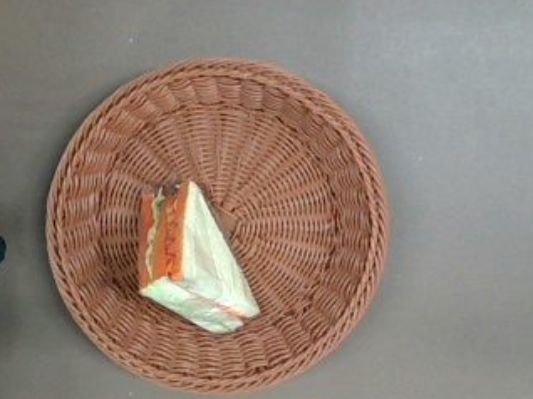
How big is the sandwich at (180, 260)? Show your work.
Actual span ≈ 13.8 cm
Edges: (148, 193), (215, 332)
Span in the image = √((215 - 148)² + (332 - 193)²) = 154 px
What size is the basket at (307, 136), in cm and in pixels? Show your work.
Actual span ≈ 28.9 cm
Edges: (46, 226), (386, 226)
Span in the image = 386 - 46 = 340 px
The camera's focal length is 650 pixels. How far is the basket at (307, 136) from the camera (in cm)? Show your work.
Distance from the camera = focal length × actual span / span in the image = 650 × 28.9 / 340 = 55.2 cm
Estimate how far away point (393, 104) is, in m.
0.595
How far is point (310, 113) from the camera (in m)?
0.550
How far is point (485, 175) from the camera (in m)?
0.609
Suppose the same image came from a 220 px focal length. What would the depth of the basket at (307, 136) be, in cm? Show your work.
Distance from the camera = focal length × actual span / span in the image = 220 × 28.9 / 340 = 18.7 cm
